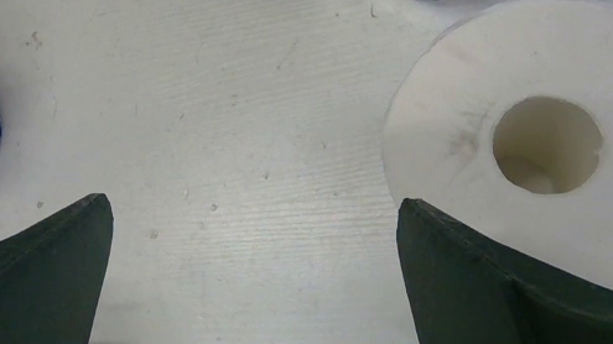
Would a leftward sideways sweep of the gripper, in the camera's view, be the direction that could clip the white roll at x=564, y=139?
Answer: No
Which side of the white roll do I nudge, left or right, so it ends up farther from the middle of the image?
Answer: Left
